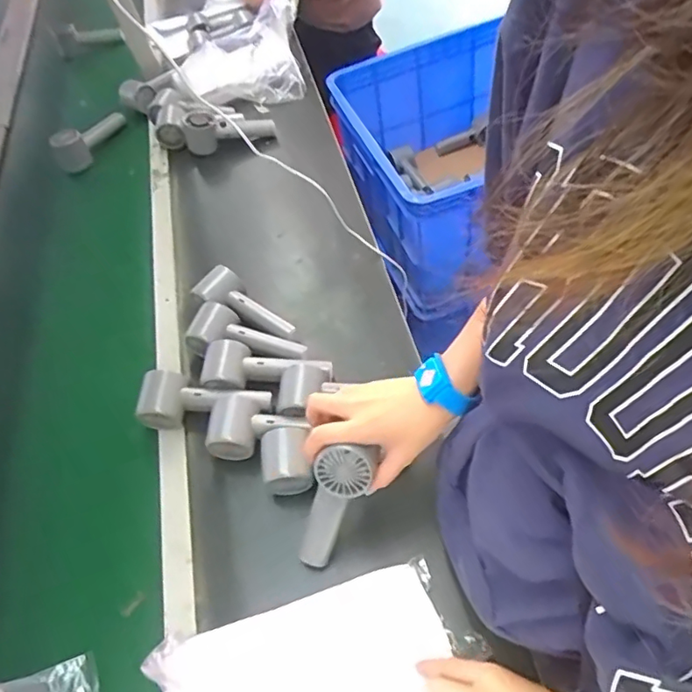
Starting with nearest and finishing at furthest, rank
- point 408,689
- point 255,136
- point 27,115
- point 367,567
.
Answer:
1. point 408,689
2. point 367,567
3. point 255,136
4. point 27,115

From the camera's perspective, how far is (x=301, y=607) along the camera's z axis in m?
0.546

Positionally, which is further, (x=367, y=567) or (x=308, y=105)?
(x=308, y=105)

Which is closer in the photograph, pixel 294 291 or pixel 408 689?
pixel 408 689

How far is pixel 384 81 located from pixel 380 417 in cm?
99.4

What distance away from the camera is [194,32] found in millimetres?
1113

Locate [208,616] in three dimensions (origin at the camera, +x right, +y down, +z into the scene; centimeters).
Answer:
(-13.5, 26.4, 54.3)

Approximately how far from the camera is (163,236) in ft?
2.888

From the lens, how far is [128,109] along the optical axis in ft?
3.367

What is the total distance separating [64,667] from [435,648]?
0.327 m

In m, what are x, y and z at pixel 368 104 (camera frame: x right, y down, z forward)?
(0.051, -0.552, 1.272)

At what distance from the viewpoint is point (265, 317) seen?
0.722 metres

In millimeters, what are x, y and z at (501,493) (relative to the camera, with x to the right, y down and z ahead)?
(105, 99, 374)

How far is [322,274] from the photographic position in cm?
80.3

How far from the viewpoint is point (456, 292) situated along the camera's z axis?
110.1cm

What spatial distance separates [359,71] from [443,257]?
0.484 m

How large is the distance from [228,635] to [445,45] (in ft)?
3.912

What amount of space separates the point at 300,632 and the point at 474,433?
26.9cm

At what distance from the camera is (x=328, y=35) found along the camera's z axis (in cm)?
130.3

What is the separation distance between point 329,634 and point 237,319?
0.381 metres

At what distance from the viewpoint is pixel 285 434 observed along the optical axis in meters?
0.603

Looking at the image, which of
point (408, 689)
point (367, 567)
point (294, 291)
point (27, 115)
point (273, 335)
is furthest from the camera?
point (27, 115)

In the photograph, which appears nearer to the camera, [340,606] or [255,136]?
[340,606]
